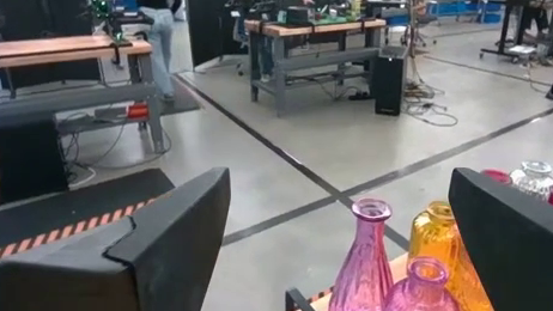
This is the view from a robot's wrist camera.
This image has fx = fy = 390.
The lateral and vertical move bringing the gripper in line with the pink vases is 0.037 m right and 0.188 m down.
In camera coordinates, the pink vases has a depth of 0.341 m.
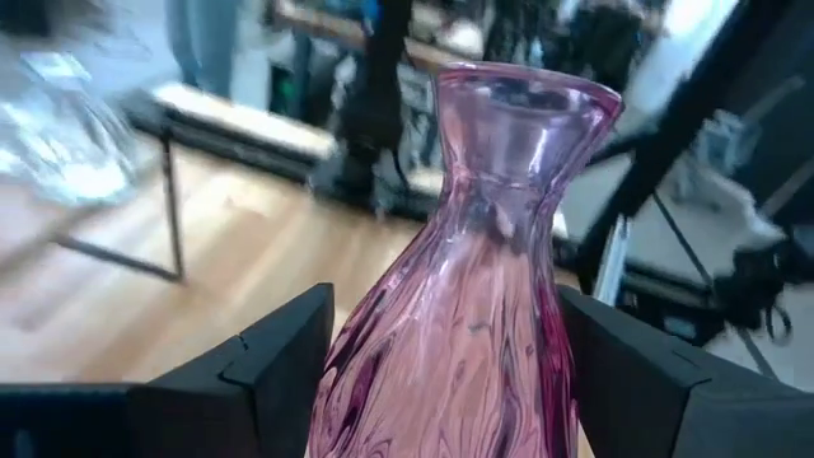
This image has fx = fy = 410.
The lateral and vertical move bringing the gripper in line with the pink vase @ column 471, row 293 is 0.003 m right and 0.013 m up.
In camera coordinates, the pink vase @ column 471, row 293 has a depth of 0.088 m.
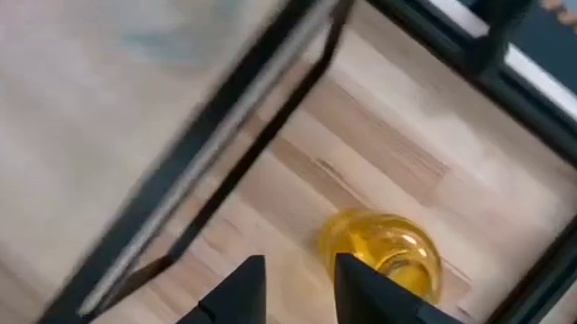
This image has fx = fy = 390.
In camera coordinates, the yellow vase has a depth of 0.221 m.
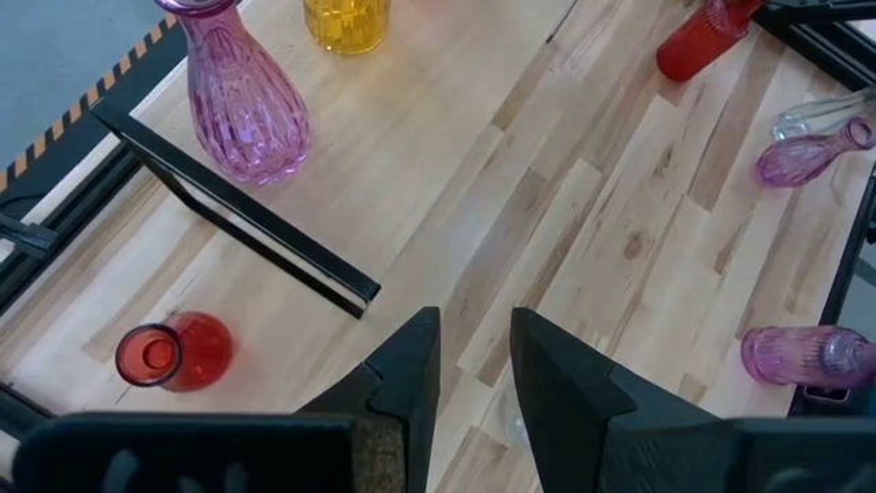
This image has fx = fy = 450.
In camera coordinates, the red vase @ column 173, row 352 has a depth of 0.314 m.
